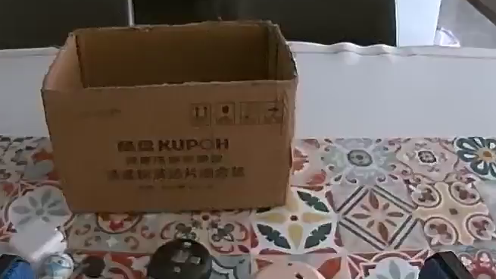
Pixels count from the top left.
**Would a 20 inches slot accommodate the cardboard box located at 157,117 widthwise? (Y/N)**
Y

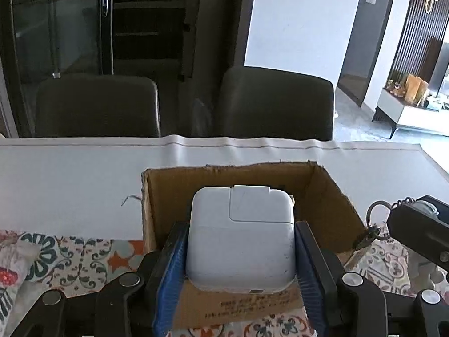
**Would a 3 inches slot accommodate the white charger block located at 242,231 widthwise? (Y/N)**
Y

